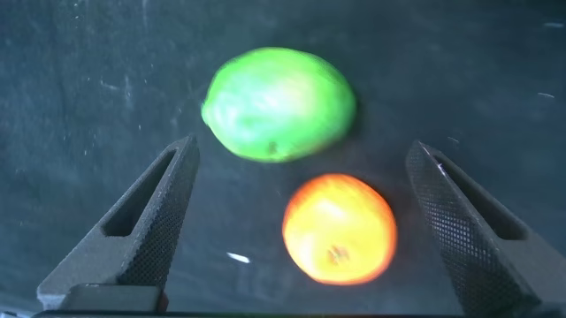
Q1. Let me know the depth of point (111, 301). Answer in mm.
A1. It's roughly 62 millimeters from the lens.

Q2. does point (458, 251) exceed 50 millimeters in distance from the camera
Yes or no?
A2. yes

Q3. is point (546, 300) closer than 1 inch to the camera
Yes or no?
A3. no

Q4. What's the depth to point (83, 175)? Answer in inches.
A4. The depth is 9.9 inches.

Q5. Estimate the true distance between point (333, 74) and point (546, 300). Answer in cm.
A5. 11.5 centimeters

